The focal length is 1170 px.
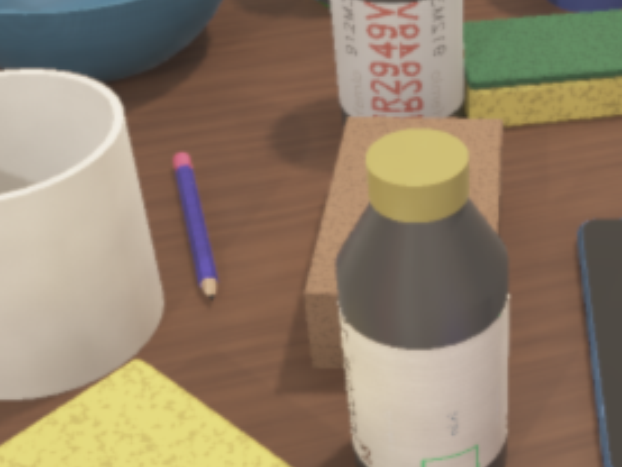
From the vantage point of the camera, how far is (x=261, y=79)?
642 mm

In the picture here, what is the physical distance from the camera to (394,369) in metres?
0.361

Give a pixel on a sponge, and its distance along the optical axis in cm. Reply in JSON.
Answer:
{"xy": [558, 68], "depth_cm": 57.0}

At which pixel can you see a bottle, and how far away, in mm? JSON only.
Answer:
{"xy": [425, 331], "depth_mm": 348}

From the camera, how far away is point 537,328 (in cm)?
46.6

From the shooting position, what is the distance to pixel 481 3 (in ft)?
2.281
